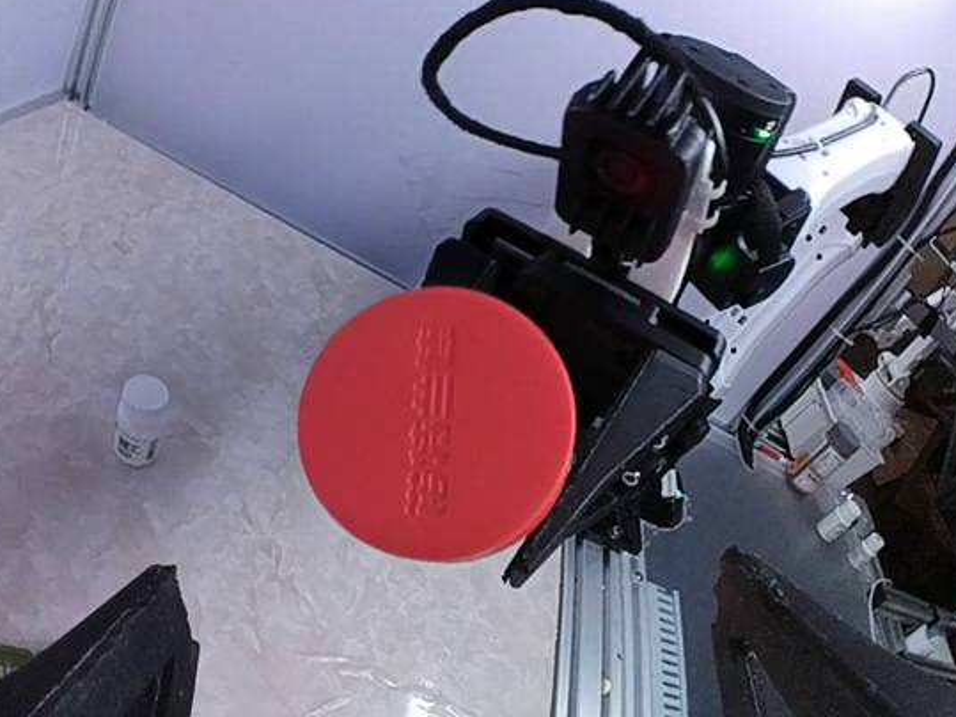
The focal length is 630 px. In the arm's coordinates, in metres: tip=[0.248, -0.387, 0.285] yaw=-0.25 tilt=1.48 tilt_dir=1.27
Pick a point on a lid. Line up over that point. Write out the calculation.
Lid: pixel (438, 405)
Going straight down, the gripper lands: below the picture
Gap right in the picture ≈ -0.010 m
Gap up in the picture ≈ 0.027 m
Picture right, in the arm's axes = (cos(yaw), sin(yaw)) = (cos(-0.25), sin(-0.25)) = (0.969, -0.247)
Picture up, in the arm's axes = (-sin(yaw), cos(yaw)) = (0.247, 0.969)
Move = gap right * picture right + gap up * picture up = -0.010 * (0.969, -0.247) + 0.027 * (0.247, 0.969) = (-0.003, 0.029) m
New position = tip + move = (0.248, -0.387) + (-0.003, 0.029) = (0.245, -0.358) m
Distance to move = sqrt((-0.003)^2 + 0.029^2) = 0.029 m
Already lined up (within 0.02 m)? 0.029 >= 0.02, so no
